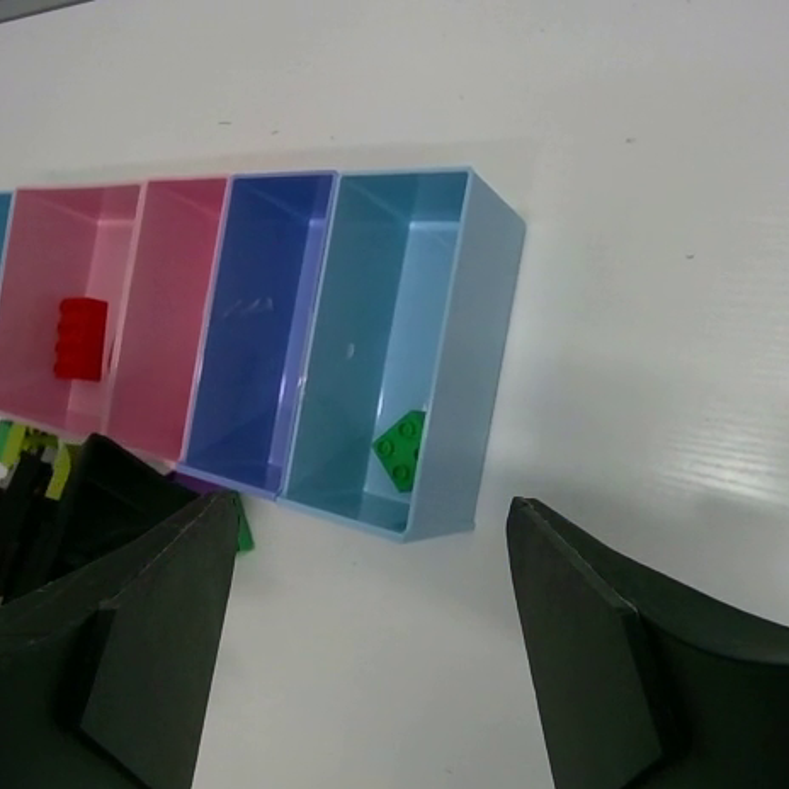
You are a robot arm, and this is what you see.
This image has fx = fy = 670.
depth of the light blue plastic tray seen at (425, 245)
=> 14.8 inches
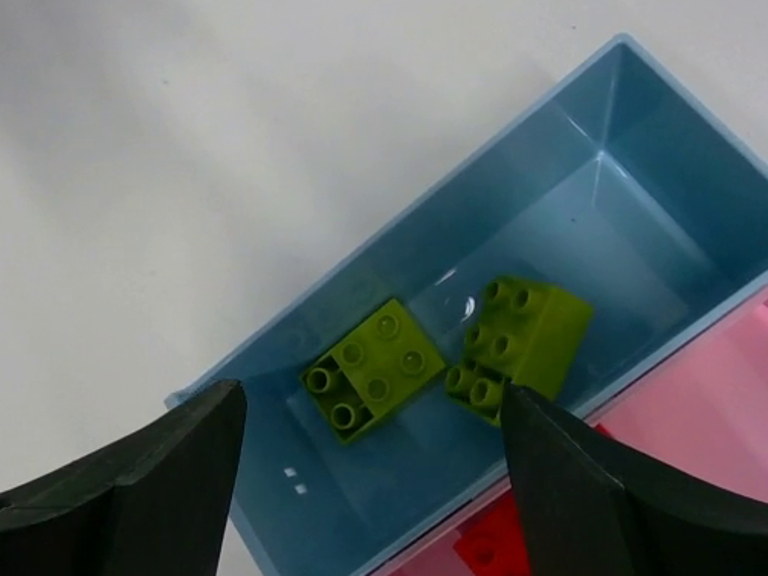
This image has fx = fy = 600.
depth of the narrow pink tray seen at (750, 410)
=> 7.8 inches
